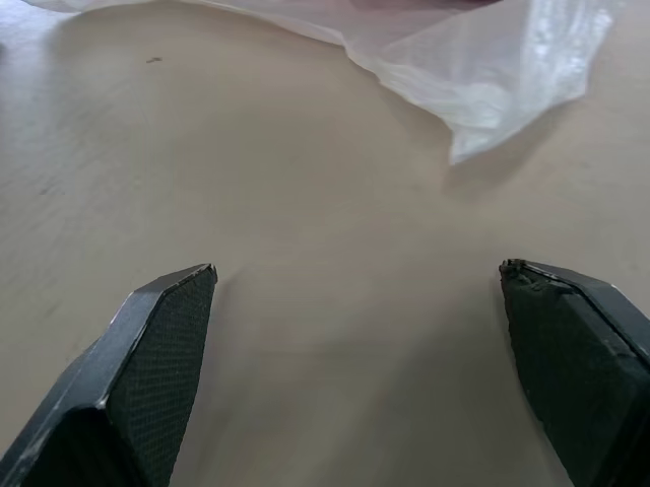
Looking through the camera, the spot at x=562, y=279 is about 0.077 meters away.
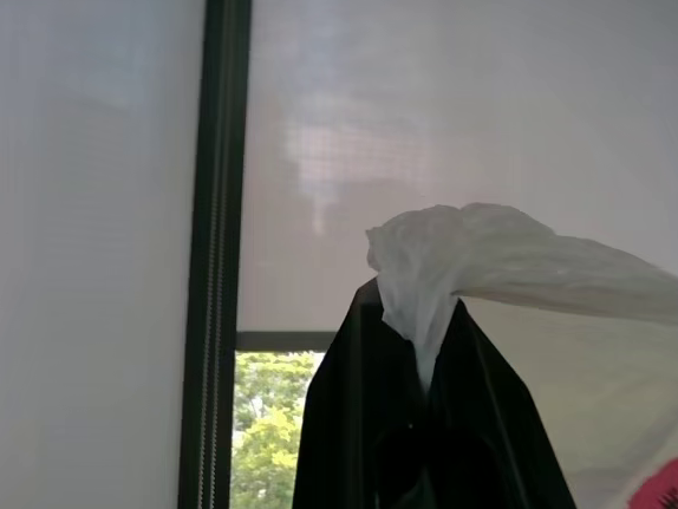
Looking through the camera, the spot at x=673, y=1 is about 0.793 meters away.
